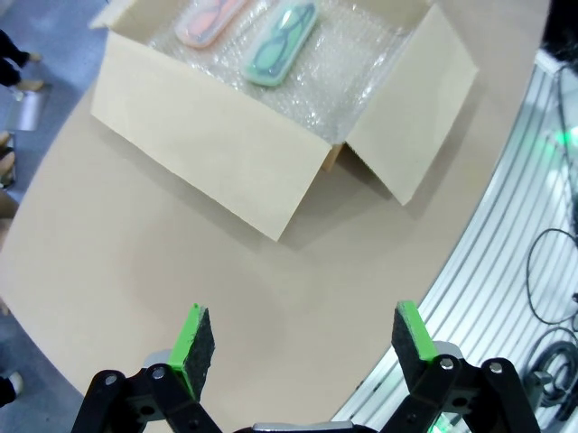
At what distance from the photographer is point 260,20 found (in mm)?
428

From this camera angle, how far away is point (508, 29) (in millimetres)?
426

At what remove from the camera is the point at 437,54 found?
33.6 cm

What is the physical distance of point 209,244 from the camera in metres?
0.41

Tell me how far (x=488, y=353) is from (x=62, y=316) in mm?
749

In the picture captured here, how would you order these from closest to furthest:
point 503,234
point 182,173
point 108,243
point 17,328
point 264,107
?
point 264,107 → point 182,173 → point 108,243 → point 503,234 → point 17,328

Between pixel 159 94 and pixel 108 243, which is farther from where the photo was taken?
pixel 108 243

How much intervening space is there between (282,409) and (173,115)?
39.6cm

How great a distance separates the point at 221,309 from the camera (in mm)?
401

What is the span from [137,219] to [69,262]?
0.14m

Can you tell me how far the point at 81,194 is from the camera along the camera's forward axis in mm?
424

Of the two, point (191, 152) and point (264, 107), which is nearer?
point (264, 107)

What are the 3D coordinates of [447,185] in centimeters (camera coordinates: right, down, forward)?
(21.4, -4.9, 40.6)

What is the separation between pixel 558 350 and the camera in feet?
1.64

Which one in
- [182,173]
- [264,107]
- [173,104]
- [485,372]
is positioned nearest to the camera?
[485,372]

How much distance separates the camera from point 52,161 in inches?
16.99

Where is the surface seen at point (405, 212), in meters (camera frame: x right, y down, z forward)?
(0.150, -0.012, 0.405)

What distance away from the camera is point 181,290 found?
0.41 m

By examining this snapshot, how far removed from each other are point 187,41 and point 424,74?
32.7 centimetres

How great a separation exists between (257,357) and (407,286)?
0.21 m

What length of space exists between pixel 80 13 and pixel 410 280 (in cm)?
242.7

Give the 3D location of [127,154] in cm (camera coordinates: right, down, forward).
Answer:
(-23.1, -9.6, 42.6)

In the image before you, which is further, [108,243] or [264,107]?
[108,243]
